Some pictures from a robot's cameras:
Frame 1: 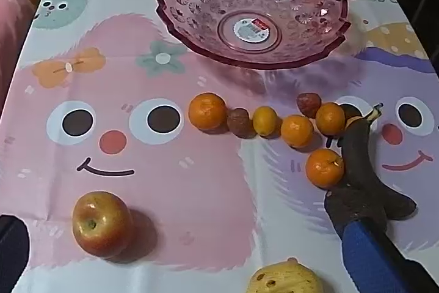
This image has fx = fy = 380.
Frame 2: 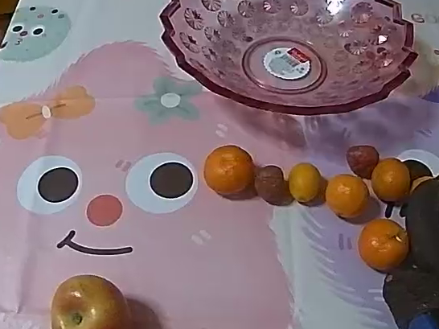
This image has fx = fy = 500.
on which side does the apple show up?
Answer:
left
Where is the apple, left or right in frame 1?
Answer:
left
